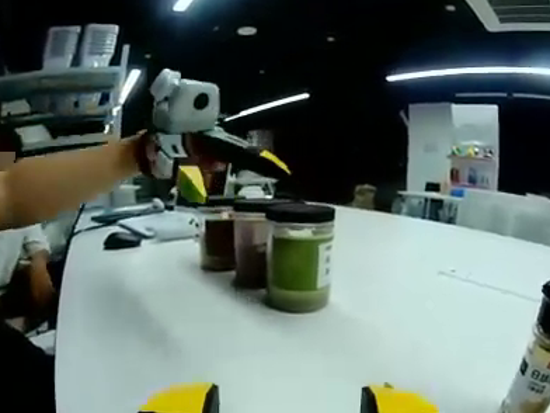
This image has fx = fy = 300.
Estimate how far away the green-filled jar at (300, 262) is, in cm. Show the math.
True size ~ 12.4 cm
Edge pixels: (300, 204), (300, 311)
Apparent size = 311 - 204 = 107 px
Distance = focal length * true size / apparent size = 300 * 12.4 / 107 = 34.8 cm
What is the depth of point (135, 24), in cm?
221.2
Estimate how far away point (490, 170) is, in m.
3.162
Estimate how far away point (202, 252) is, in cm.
49.2
